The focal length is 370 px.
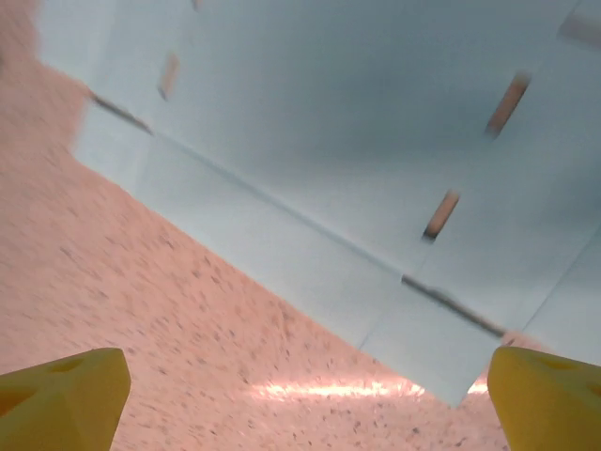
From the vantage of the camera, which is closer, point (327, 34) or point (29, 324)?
point (327, 34)

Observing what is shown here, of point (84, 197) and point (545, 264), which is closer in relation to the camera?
point (545, 264)

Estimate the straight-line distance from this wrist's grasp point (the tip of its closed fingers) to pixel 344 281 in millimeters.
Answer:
73

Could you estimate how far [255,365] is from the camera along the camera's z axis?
7.26 inches

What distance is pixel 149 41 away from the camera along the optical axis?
0.606ft

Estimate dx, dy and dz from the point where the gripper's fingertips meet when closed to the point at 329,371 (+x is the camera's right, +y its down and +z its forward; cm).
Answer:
(1.1, 3.1, 7.7)

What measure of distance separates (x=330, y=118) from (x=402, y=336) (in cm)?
9.8

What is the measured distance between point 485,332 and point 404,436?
6.0 centimetres

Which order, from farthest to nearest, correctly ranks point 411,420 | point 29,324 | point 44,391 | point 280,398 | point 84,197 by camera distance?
point 29,324, point 84,197, point 280,398, point 411,420, point 44,391

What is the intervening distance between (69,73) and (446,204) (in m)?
0.214

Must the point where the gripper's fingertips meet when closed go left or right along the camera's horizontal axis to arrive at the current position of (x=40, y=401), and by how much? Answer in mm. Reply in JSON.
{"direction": "left", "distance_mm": 48}

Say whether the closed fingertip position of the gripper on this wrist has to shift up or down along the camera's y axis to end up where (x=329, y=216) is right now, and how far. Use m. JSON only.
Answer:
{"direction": "up", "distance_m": 0.040}

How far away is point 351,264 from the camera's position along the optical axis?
16.1cm

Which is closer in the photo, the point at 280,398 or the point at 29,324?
the point at 280,398

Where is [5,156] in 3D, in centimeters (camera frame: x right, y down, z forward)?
(-19.2, -4.7, 23.5)

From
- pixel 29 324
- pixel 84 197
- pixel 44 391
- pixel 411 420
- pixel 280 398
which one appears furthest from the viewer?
pixel 29 324

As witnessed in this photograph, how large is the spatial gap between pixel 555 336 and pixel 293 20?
0.538 ft

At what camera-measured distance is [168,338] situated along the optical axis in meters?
0.203

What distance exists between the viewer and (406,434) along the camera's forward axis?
0.160 m

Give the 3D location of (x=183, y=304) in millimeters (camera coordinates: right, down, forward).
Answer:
(-63, 40, 197)

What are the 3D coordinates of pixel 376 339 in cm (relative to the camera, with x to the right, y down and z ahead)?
(3.2, 4.8, 16.1)

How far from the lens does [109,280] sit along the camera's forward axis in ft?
0.704

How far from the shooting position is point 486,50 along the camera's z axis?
133mm

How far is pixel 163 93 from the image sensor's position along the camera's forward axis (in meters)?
0.185

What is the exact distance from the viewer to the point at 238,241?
0.180 meters

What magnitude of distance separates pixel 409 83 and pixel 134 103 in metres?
0.140

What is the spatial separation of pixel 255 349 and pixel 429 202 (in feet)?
0.356
